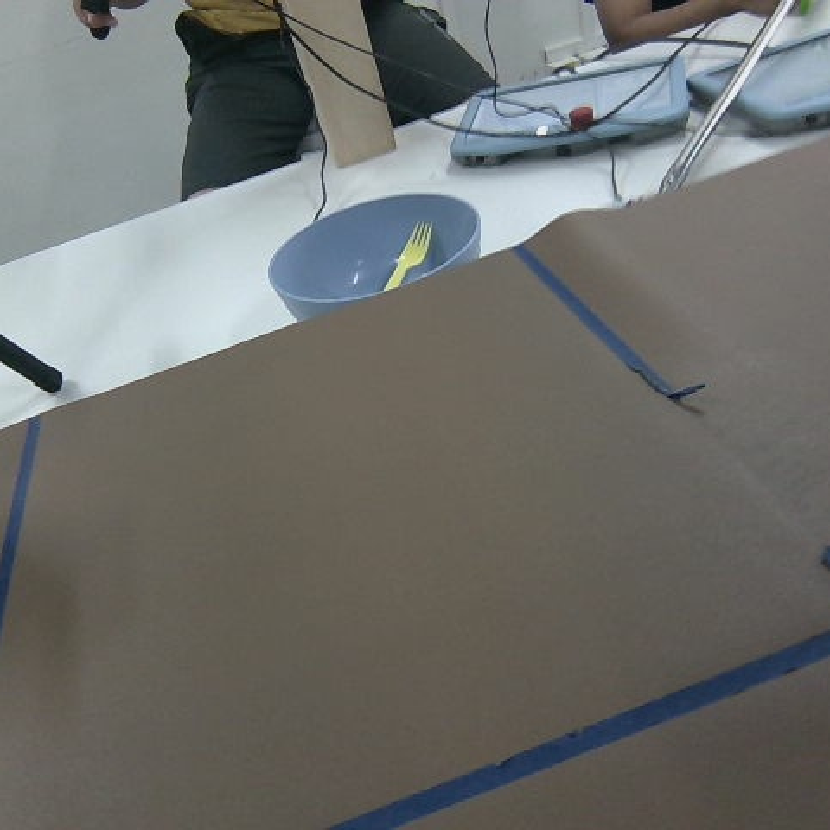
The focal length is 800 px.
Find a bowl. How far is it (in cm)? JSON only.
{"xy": [338, 263], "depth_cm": 77.4}
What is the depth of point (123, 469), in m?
0.533
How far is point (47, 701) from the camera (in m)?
0.397
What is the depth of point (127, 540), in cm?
47.8
